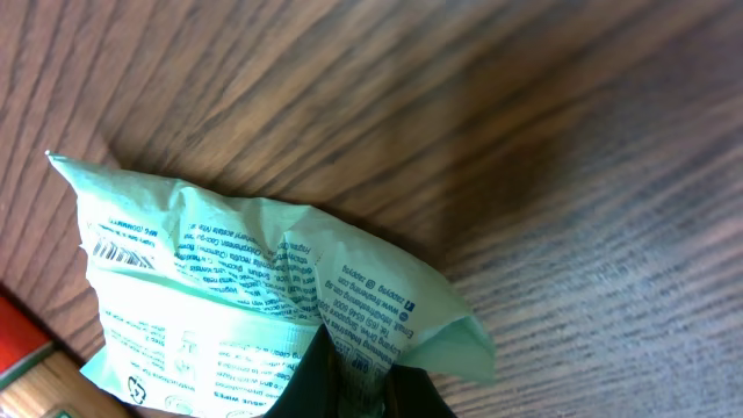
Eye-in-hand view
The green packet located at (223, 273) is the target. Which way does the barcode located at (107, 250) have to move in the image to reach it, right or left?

Right.

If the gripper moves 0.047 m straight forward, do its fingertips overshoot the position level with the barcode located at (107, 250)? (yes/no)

Yes.

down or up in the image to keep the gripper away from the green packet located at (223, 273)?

Down.

